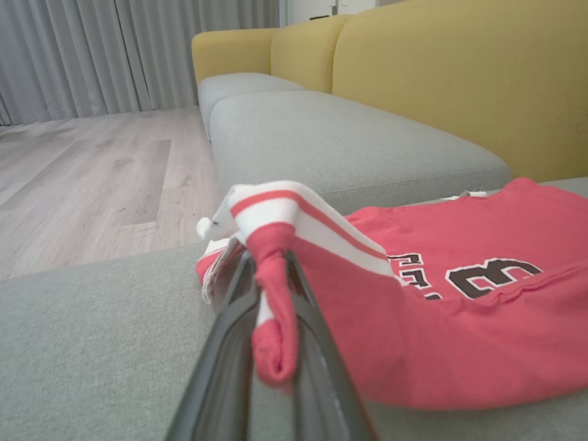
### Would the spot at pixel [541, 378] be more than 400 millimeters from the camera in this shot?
No

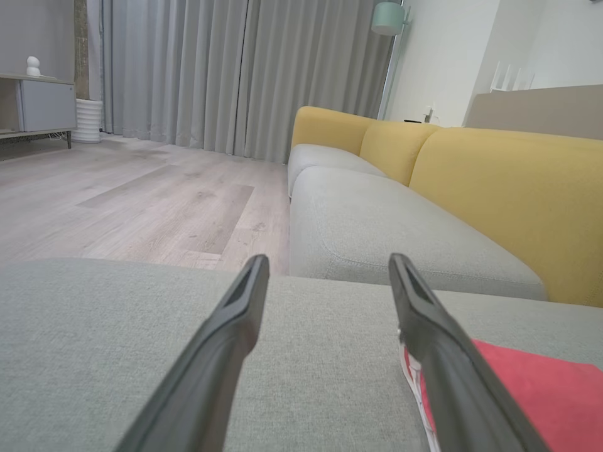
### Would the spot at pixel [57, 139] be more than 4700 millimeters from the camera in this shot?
No

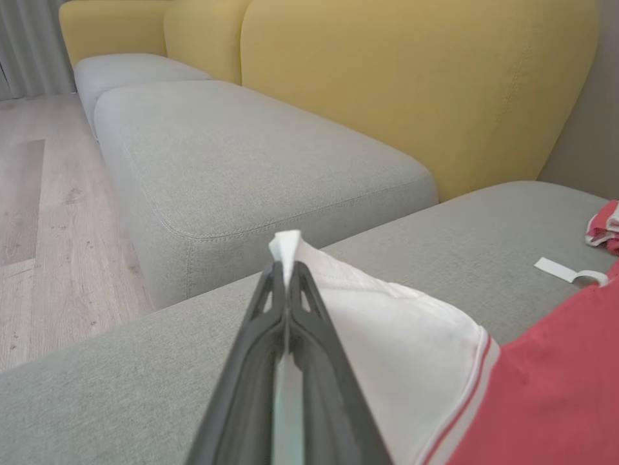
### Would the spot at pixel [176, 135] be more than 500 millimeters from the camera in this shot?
Yes

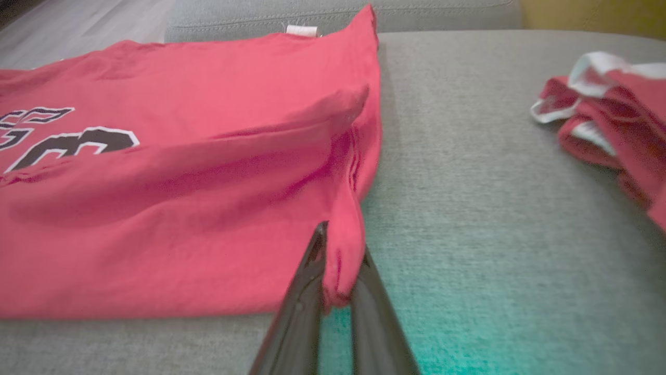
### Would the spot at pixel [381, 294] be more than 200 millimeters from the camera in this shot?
No

